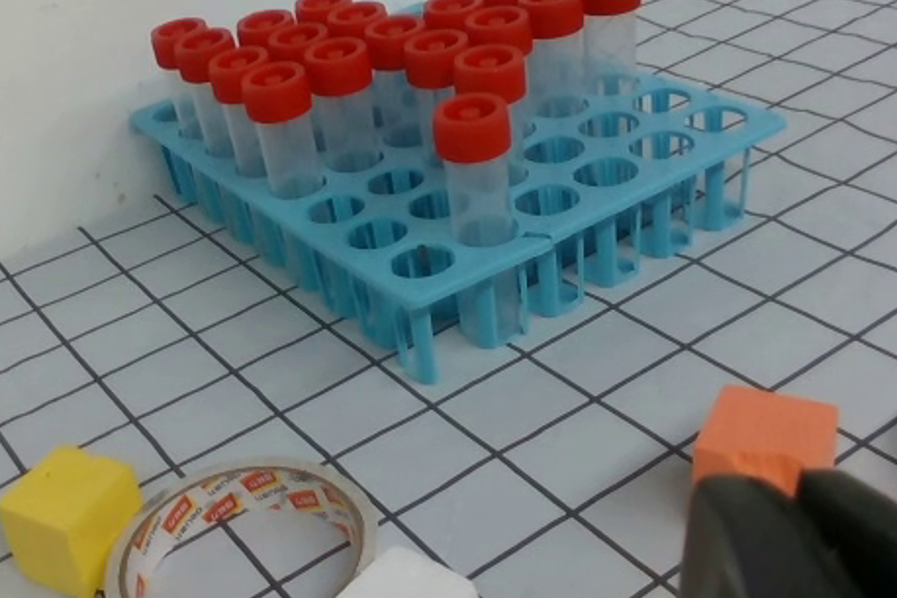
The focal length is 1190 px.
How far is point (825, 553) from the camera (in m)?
0.096
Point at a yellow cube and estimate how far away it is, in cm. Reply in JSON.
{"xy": [69, 508], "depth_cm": 40.1}
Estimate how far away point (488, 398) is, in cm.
47.2
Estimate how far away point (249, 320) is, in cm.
55.4
